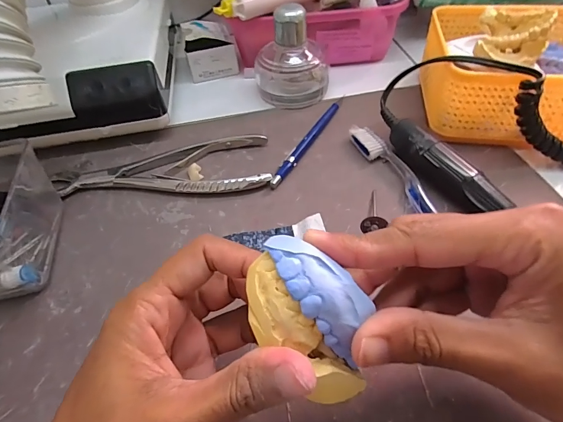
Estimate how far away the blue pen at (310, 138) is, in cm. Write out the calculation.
Edge pixels: (343, 97), (270, 187)
Actual size across the line of sight ≈ 10.3 cm
Size in the image = √((343 − 270)² + (187 − 97)²) = 116 px
Focal length ≈ 360 px
Distance = focal length × actual size ÷ size in the image = 360 × 10.3 ÷ 116 = 32.0 cm
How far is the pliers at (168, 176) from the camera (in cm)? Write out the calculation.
Edge pixels: (52, 182), (267, 137)
Actual size across the line of sight ≈ 18.5 cm
Size in the image = √((267 − 52)² + (182 − 137)²) = 220 px
Distance = focal length × actual size ÷ size in the image = 360 × 18.5 ÷ 220 = 30.3 cm
